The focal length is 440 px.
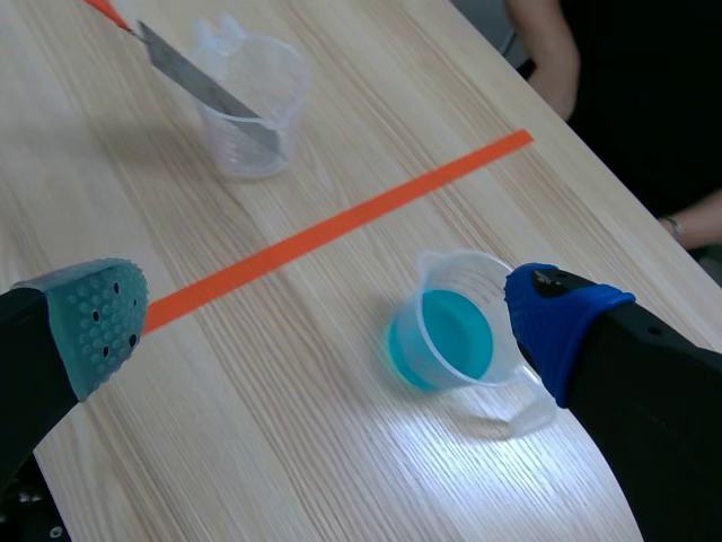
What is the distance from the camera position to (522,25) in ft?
2.274

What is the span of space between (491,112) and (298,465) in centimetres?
42.5

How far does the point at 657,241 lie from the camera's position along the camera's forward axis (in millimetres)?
486

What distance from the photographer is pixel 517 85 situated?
0.546 metres

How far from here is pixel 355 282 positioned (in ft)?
1.236

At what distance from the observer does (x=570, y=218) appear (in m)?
0.469

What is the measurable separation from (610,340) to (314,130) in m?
0.399

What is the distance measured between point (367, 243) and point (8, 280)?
272 millimetres

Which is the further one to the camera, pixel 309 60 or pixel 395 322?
pixel 309 60

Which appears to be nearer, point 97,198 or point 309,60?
point 97,198

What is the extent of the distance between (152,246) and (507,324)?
0.925 feet

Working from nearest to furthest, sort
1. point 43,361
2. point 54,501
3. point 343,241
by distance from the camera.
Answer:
point 43,361, point 54,501, point 343,241

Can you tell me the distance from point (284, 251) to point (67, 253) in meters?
0.163

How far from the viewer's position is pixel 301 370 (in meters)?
0.335

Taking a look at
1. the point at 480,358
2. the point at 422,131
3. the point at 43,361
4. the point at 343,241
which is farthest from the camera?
the point at 422,131

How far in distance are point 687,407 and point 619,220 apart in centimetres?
48.7

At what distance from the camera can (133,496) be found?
27.6cm

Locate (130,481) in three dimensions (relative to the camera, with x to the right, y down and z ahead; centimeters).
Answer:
(-15.2, 13.6, 27.9)

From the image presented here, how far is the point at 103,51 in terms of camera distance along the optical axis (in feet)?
1.369

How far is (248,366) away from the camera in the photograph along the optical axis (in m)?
0.327

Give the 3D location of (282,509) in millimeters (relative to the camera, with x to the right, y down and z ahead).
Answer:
(-57, 161, 293)

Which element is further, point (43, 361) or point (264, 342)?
point (264, 342)

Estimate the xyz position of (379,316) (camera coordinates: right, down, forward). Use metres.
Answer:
(0.010, 0.040, 0.369)
